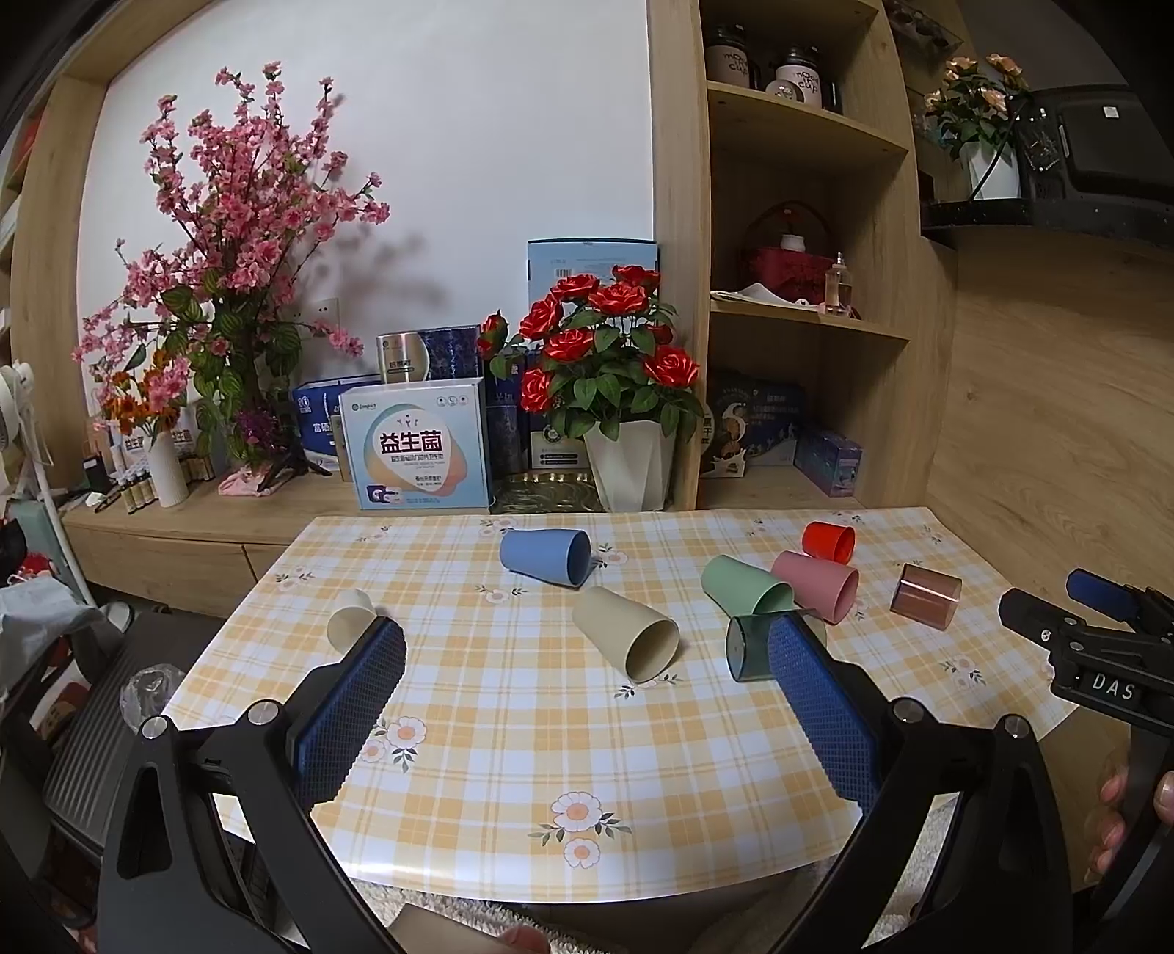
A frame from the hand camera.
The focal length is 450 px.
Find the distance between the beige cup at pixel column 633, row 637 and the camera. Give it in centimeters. From where the picture was taken, the beige cup at pixel column 633, row 637 is about 39.2 cm away.
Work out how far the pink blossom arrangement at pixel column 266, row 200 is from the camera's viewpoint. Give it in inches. The pink blossom arrangement at pixel column 266, row 200 sits 25.6 in from the camera.
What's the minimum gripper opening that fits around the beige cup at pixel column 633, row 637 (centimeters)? The beige cup at pixel column 633, row 637 is approximately 6.3 cm in width.
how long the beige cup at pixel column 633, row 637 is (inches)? From one end to the other, the beige cup at pixel column 633, row 637 is roughly 4.6 in.
